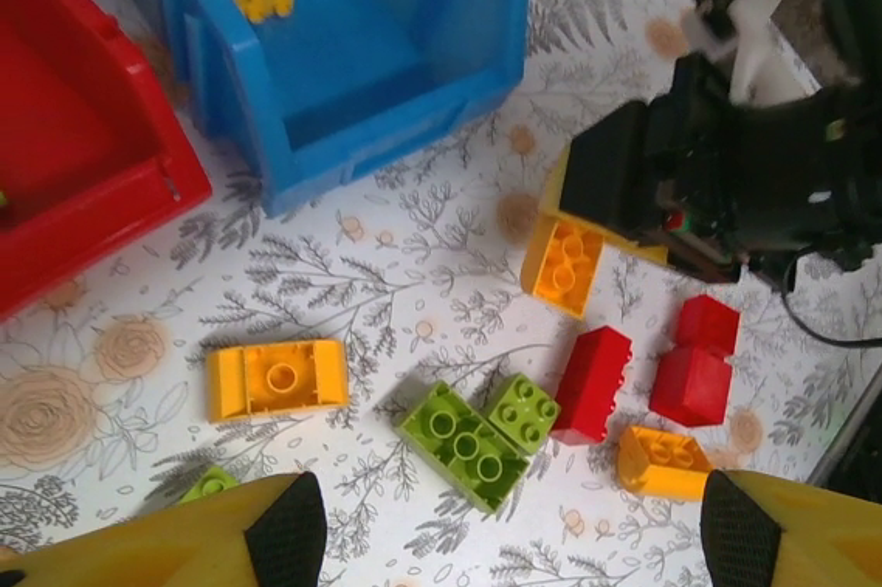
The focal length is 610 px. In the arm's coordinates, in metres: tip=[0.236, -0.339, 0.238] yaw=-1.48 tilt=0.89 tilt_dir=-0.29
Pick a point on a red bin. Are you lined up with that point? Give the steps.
Red bin: at (78, 140)
Where the gripper would land if it went straight down: (318, 501)
Error right in the image ~ -0.126 m
Error up in the image ~ 0.162 m
Image right, in the arm's axes = (cos(yaw), sin(yaw)) = (cos(-1.48), sin(-1.48)) = (0.091, -0.996)
Image up, in the arm's axes = (-sin(yaw), cos(yaw)) = (0.996, 0.091)
Move = error right * image right + error up * image up = -0.126 * (0.091, -0.996) + 0.162 * (0.996, 0.091) = (0.150, 0.140) m
Target = tip + move = (0.236, -0.339) + (0.150, 0.140) = (0.386, -0.199) m
Length of the move = sqrt(0.150**2 + 0.140**2) = 0.205 m
Lined up (within 0.02 m)? 0.205 >= 0.02, so no
